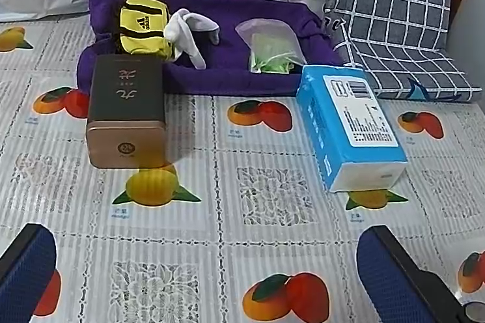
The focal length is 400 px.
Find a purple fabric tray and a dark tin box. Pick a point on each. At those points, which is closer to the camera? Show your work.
Purple fabric tray: pixel (213, 79), depth ≈ 50.0 cm
Dark tin box: pixel (125, 111), depth ≈ 39.6 cm
Depths: 39.6 < 50.0
Closer to the camera: dark tin box
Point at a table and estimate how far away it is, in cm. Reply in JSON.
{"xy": [161, 292], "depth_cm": 33.0}
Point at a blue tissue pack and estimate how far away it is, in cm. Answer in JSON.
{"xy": [350, 134], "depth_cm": 41.5}
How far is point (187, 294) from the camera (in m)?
0.333
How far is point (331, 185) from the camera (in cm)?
42.0
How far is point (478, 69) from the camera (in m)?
0.727
